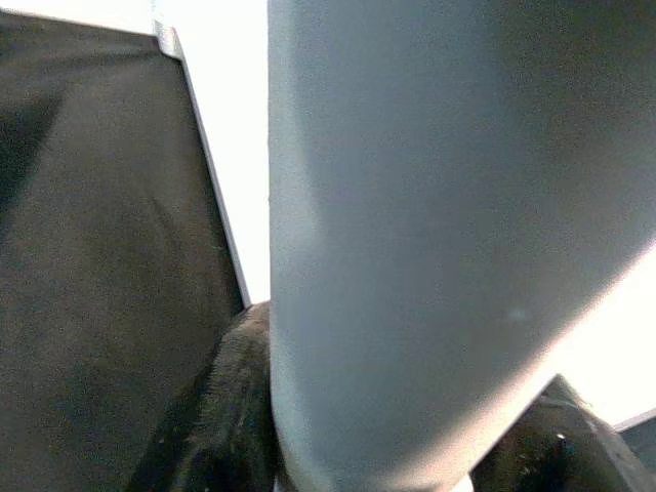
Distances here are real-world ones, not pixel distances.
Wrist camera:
The estimated distance from the spot at (532, 439) to the spot at (452, 462) is 0.013 meters.
The camera sees the spot at (452, 462) at a depth of 0.063 meters.
The camera is separated from the spot at (328, 444) by 0.063 meters.
Relative to the camera, the spot at (408, 470) sits at a depth of 0.061 meters.
The picture puts the spot at (297, 378) at a depth of 0.062 meters.
The segment joining the spot at (328, 444) and the spot at (564, 83) has a length of 0.056 meters.
In camera coordinates, the spot at (532, 439) has a depth of 0.063 meters.
